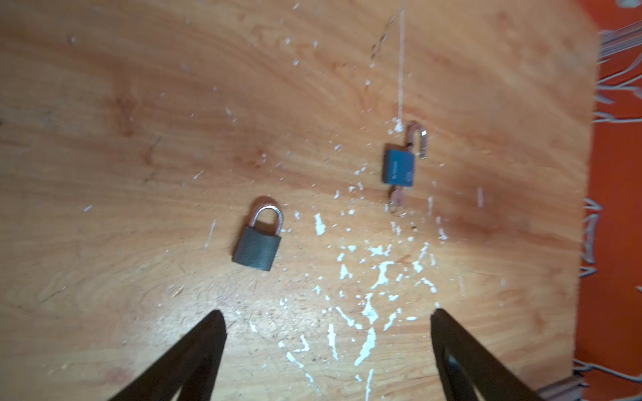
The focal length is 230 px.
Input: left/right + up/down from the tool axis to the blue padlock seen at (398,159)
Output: Move 8.0 centimetres right and 0.9 centimetres up to align with the blue padlock seen at (398,159).
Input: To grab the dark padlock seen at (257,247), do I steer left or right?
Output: Left!
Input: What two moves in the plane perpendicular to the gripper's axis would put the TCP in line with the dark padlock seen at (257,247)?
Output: To center the dark padlock seen at (257,247) on the tool axis, the gripper moves 5.4 centimetres left and 3.1 centimetres down.
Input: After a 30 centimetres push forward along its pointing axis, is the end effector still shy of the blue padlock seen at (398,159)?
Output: no
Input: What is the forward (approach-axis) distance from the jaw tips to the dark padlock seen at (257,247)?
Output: About 8.4 centimetres.
